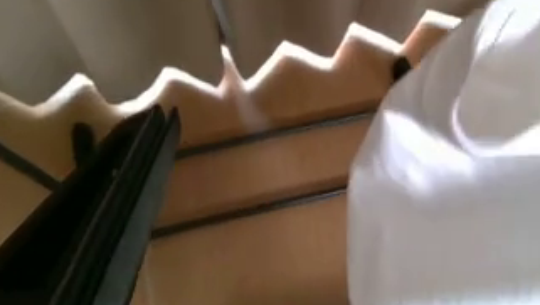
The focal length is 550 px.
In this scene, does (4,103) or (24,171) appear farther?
(4,103)

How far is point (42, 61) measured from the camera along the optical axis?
3.928 ft

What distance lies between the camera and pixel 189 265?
1.218m

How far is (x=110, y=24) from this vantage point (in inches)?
41.56

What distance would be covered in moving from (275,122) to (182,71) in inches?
9.75

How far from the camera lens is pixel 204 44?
3.877ft

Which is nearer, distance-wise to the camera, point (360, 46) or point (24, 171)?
point (24, 171)

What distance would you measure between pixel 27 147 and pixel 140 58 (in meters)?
0.349

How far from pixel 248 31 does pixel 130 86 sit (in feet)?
1.050

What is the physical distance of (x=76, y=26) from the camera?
3.336 feet

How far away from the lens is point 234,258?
1.218 m

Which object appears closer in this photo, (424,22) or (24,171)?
(24,171)

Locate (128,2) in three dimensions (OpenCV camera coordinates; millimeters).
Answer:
(-253, -273, 1023)

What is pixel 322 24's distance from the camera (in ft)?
4.001

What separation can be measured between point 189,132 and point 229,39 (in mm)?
259

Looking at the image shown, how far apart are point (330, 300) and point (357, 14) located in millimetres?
675

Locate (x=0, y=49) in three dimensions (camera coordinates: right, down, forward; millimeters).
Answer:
(-505, -196, 1097)

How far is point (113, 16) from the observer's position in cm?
104.1

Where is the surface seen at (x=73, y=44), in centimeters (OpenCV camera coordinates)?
(-36.3, -20.2, 106.4)

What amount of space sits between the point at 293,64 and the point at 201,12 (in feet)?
1.207

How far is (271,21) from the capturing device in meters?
1.205
